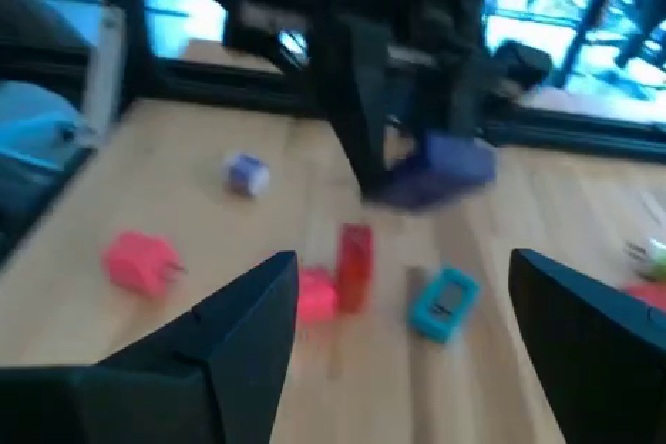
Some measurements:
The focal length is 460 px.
[request] Would the small blue block at column 440, row 309 make it through a 0.05 metres-wide passage?
[reply] Yes.
[request] Give me the range from the camera to the small blue block at column 440, row 309.
[reply] 0.367 metres.
